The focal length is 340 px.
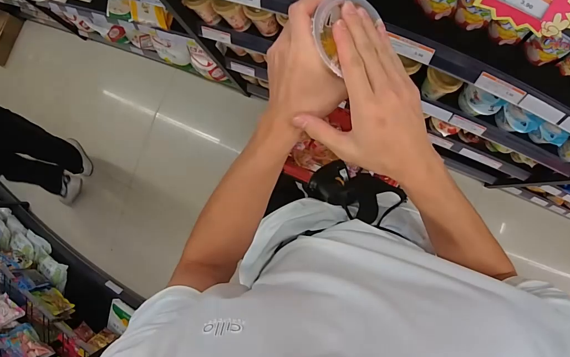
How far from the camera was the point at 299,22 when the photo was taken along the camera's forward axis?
278mm

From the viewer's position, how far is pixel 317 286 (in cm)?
29.5

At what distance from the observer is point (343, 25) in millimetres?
286

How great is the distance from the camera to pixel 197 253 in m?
0.396

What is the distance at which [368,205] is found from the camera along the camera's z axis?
51.4 cm

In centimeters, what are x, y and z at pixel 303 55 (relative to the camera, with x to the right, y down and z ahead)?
(1.4, -10.9, 28.9)

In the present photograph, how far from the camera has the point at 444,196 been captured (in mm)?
328

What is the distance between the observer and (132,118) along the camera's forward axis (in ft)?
5.104

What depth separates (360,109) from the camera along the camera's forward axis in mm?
293

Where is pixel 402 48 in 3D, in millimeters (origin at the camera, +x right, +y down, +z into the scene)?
(199, -224, 531)

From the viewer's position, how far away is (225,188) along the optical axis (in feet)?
1.250
